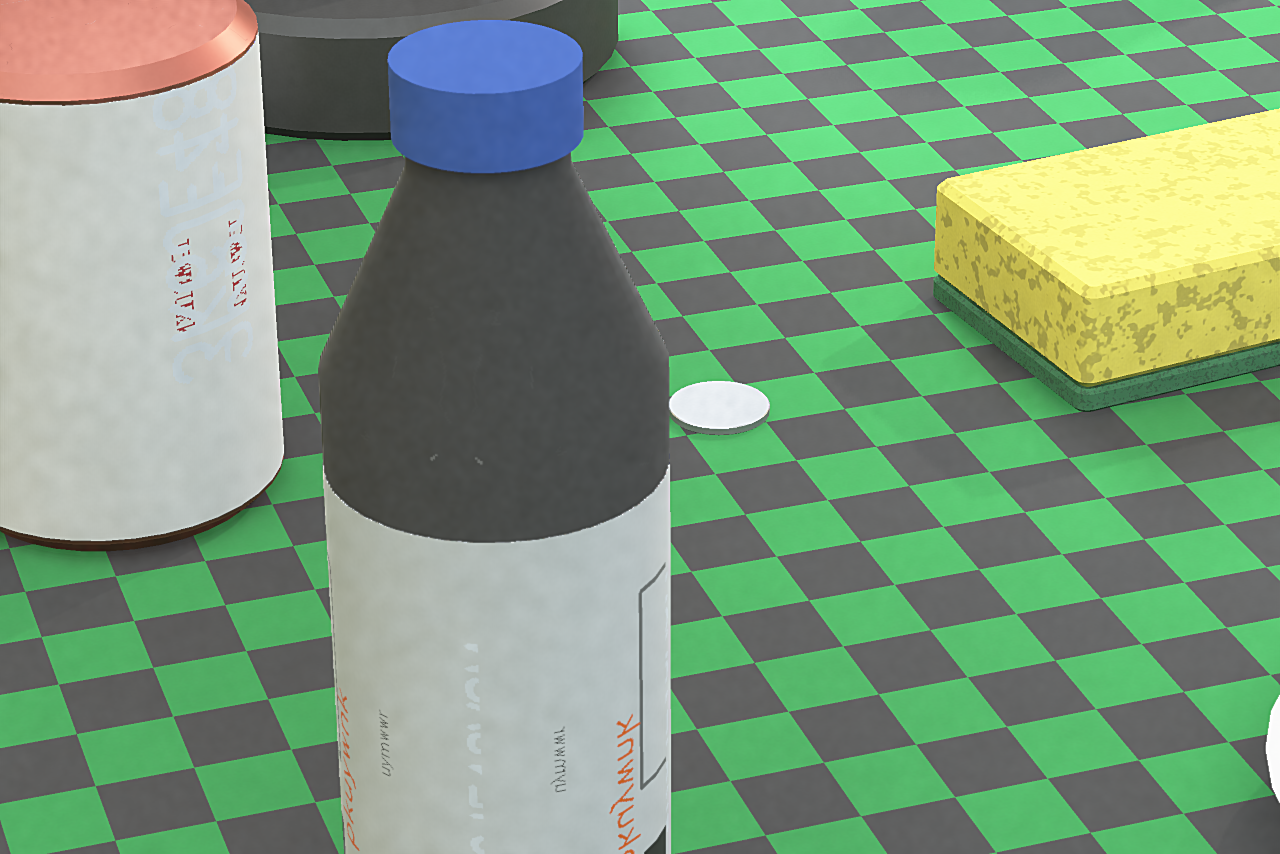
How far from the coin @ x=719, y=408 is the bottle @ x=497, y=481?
265mm
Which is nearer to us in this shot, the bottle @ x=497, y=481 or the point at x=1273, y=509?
the bottle @ x=497, y=481
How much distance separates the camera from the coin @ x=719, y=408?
809mm
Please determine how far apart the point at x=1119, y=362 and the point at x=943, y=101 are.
183mm
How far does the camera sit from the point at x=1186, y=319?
810mm
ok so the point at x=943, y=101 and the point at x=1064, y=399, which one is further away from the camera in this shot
the point at x=943, y=101
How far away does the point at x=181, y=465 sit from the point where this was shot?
749mm
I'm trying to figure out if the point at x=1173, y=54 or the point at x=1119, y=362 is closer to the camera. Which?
the point at x=1119, y=362
